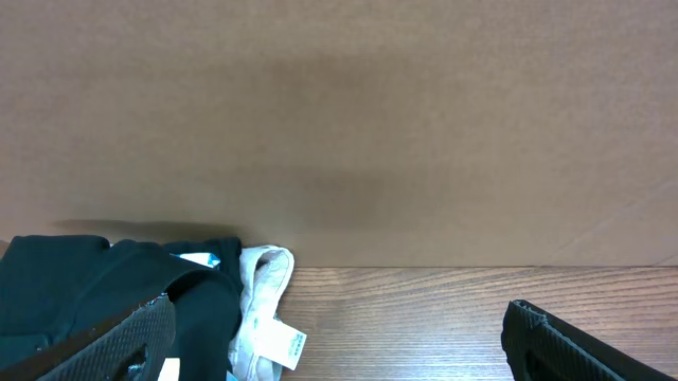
Q1. How far are the gripper fingertips from the white label located at 281,340?
A1. 11.9 inches

